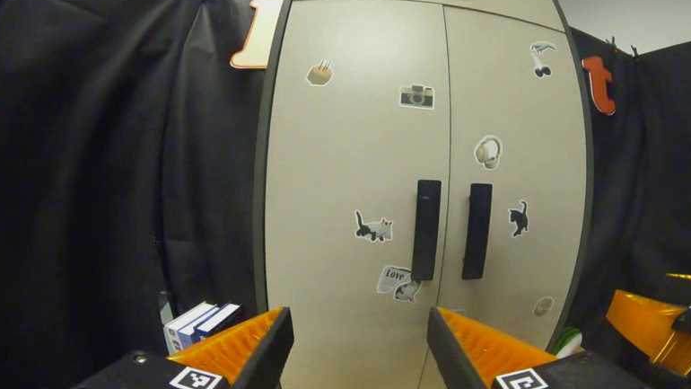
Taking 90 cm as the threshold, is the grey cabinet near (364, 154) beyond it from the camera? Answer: No
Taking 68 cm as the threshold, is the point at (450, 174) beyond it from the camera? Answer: No
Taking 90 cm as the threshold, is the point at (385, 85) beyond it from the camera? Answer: No
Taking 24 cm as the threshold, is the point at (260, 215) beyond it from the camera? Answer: Yes
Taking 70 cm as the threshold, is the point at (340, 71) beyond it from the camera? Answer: No
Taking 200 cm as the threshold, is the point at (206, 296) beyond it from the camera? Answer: No
